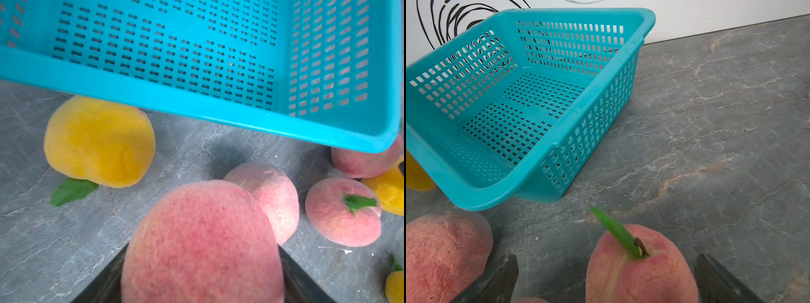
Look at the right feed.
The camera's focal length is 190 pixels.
How far should I advance the hand so its fingertips are level with the green leaf seen at (616, 229) (centimetres)? Answer: About 1.8 centimetres.
How far is the green leaf seen at (616, 229) displaced sideways from the gripper fingers (centimetres)? Answer: 0.6 centimetres to the right.
